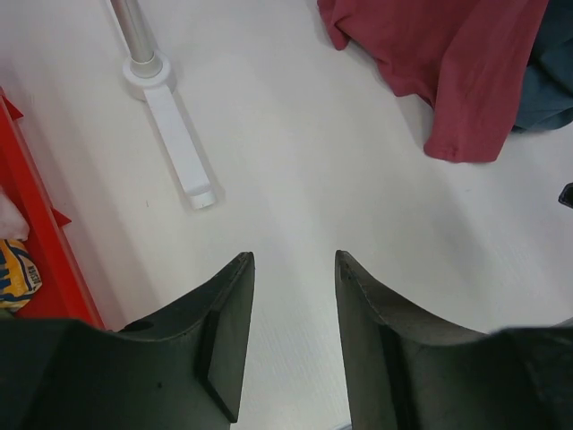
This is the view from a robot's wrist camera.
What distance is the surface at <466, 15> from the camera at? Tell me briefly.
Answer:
Relative to the camera, the surface at <466, 15> sits at a depth of 38.2 cm.
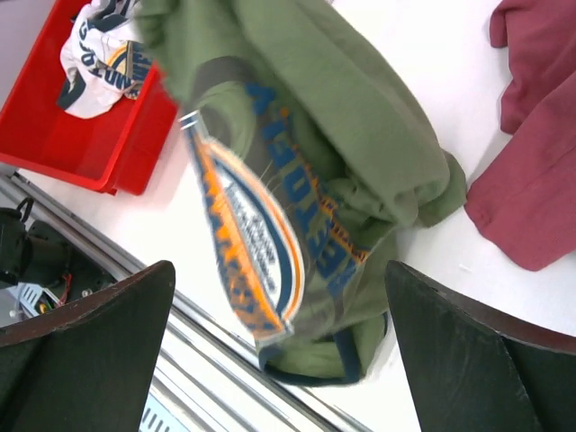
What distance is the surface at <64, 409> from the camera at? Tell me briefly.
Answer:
Relative to the camera, the surface at <64, 409> sits at a depth of 7.5 cm.
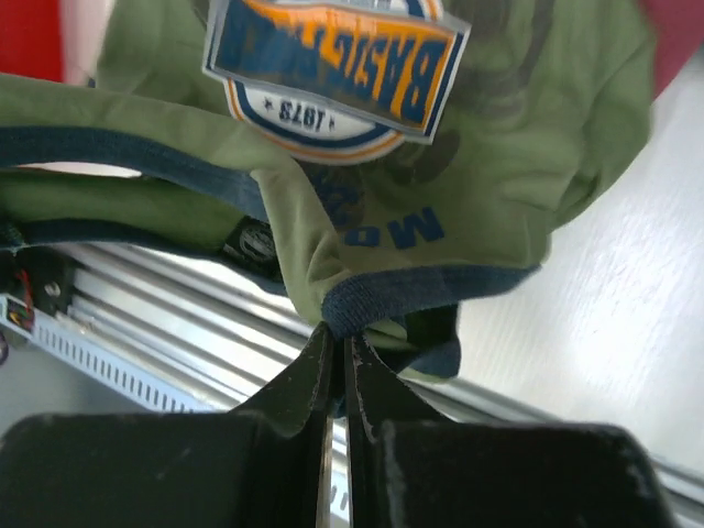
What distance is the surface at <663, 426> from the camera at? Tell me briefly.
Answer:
Relative to the camera, the surface at <663, 426> sits at a depth of 26.4 cm.
